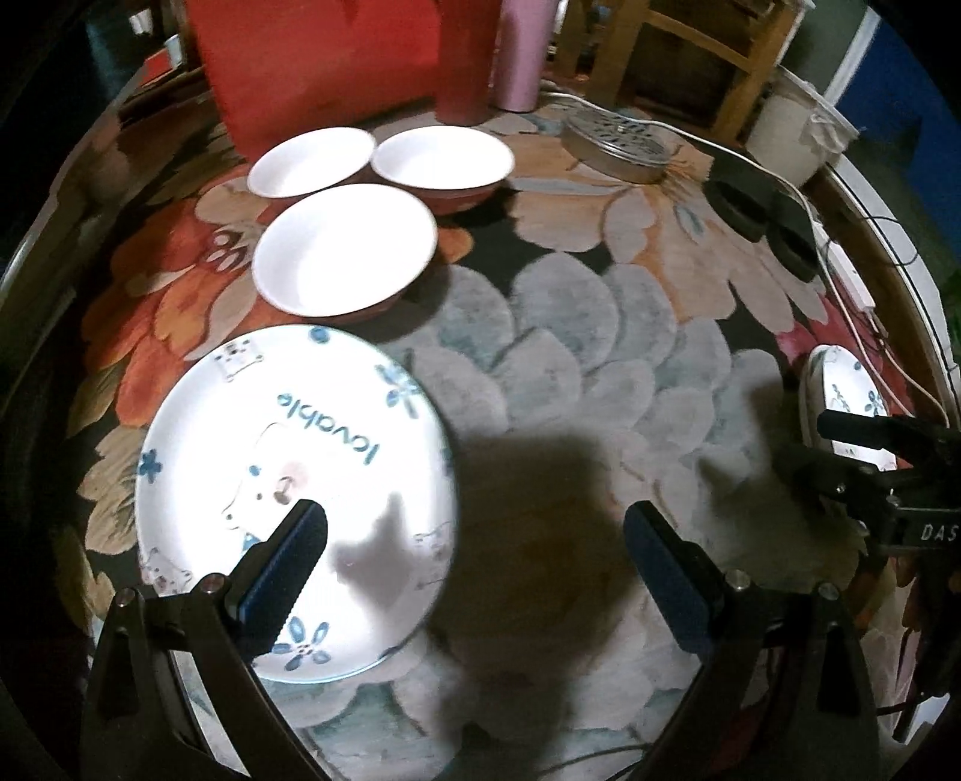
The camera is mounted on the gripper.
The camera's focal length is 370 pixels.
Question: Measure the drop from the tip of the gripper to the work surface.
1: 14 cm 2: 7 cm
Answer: 2

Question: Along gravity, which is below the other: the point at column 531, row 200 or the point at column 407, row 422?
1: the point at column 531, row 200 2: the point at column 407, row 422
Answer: 1

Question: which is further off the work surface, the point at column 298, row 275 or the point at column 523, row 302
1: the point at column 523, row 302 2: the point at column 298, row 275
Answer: 2

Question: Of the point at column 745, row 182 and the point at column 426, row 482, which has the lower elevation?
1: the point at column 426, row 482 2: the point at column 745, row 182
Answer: 1

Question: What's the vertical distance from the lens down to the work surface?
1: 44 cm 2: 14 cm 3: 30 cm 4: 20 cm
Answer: 4

